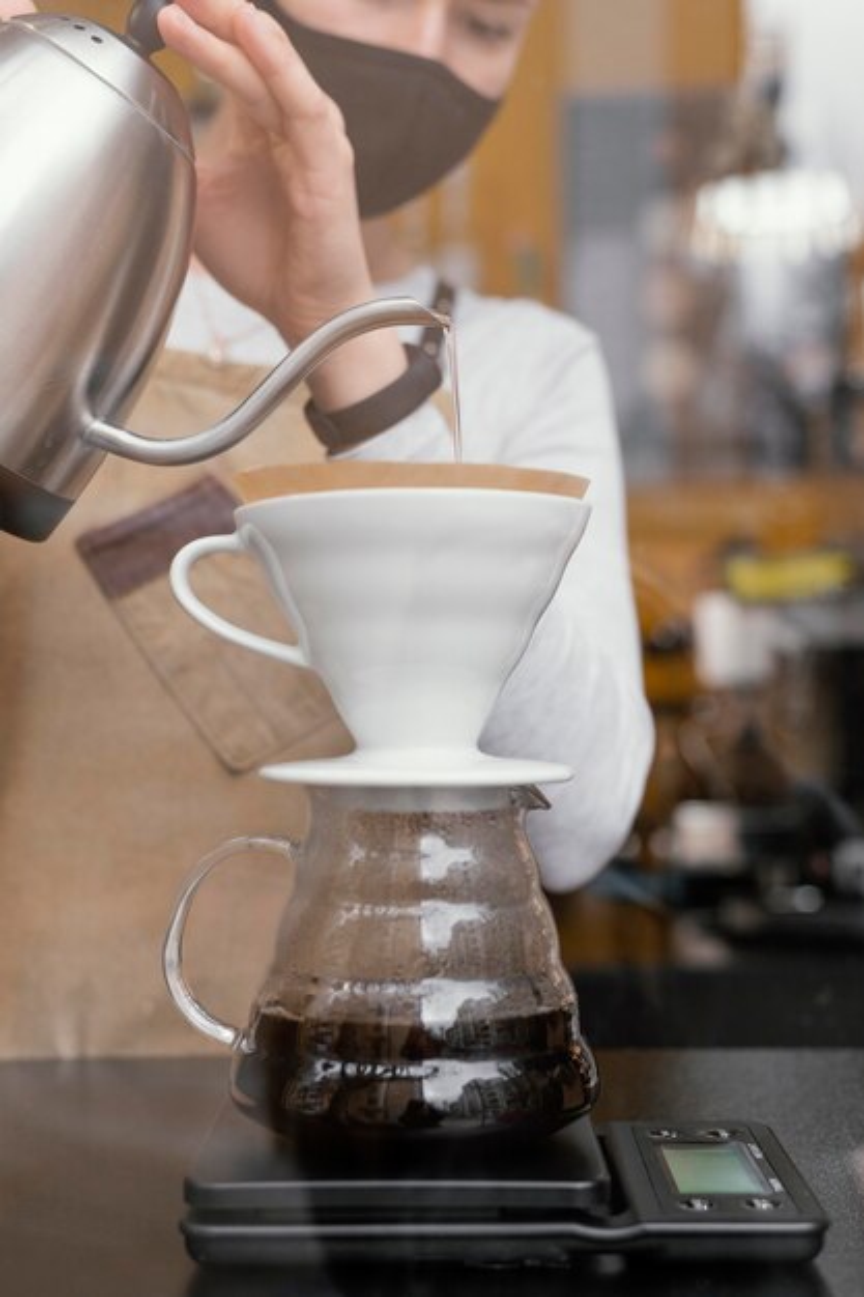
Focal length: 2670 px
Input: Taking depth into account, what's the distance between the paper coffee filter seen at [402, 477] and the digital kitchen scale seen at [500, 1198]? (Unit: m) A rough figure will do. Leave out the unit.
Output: 0.24
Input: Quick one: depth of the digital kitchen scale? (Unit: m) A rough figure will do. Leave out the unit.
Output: 0.83
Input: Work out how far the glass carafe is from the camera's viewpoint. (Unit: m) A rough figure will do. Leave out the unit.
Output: 0.86
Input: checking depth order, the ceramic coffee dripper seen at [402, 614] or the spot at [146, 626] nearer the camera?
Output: ceramic coffee dripper seen at [402, 614]
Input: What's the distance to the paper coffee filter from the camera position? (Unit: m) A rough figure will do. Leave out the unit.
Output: 0.88
